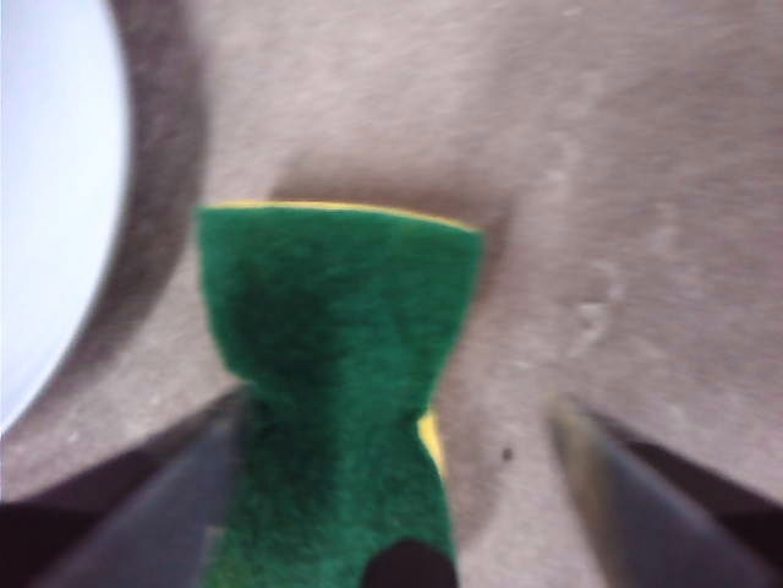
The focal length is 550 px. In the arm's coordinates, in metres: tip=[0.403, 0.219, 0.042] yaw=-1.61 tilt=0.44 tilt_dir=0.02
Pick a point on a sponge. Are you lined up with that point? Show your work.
Sponge: pixel (337, 332)
Spot straight below the gripper: (400, 399)
Error right in the picture ≈ -0.015 m
Error up in the picture ≈ 0.015 m
Picture right, in the arm's axes = (cos(yaw), sin(yaw)) = (cos(-1.61), sin(-1.61)) = (-0.039, -0.999)
Picture up, in the arm's axes = (-sin(yaw), cos(yaw)) = (0.999, -0.039)
Move = error right * picture right + error up * picture up = -0.015 * (-0.039, -0.999) + 0.015 * (0.999, -0.039) = (0.016, 0.014) m
New position = tip + move = (0.403, 0.219) + (0.016, 0.014) = (0.419, 0.233) m
Distance to move = sqrt(0.016^2 + 0.014^2) = 0.021 m
Lined up (within 0.02 m)? 0.021 >= 0.02, so no
